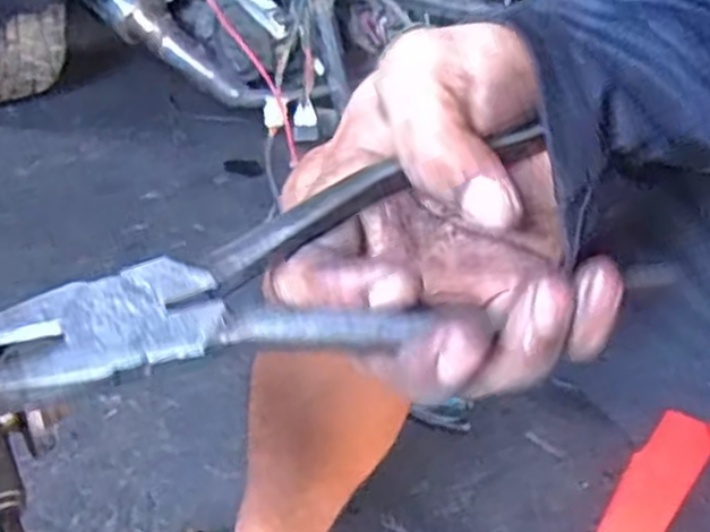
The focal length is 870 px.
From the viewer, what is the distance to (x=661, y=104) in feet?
1.065

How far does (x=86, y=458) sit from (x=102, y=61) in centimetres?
110.7

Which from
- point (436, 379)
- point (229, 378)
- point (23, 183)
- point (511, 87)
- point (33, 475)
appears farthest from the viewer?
point (23, 183)

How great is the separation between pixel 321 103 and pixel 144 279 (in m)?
1.178

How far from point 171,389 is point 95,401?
9.0 centimetres

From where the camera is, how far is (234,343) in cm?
22.7

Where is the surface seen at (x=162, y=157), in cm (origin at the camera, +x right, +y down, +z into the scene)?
(-34.2, -19.2, 153.3)

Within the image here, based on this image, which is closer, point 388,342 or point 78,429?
point 388,342

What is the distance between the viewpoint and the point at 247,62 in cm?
139.2

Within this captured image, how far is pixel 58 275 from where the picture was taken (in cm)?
122.4

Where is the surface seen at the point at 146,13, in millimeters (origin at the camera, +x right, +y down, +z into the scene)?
(-351, -426, 1451)

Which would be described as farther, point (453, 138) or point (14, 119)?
point (14, 119)

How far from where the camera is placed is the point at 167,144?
1575mm

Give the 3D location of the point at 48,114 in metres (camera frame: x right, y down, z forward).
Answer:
(-0.577, -0.284, 1.613)

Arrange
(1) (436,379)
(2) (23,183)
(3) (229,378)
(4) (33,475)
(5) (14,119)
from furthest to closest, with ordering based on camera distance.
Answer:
1. (5) (14,119)
2. (2) (23,183)
3. (3) (229,378)
4. (4) (33,475)
5. (1) (436,379)

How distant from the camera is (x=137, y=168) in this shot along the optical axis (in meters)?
1.491

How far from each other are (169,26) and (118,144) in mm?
236

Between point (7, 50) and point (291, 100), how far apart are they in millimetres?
536

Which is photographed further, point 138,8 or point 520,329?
point 138,8

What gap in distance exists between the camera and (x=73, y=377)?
0.210m

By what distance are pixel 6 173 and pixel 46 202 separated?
0.117m

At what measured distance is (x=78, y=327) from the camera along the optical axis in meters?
0.216

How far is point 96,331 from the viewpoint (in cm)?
21.7
